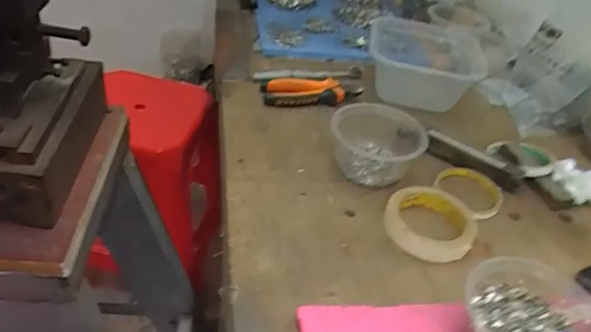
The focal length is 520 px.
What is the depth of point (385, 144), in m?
0.621
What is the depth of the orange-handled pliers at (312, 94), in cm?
76.2
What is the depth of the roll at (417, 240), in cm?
57.6
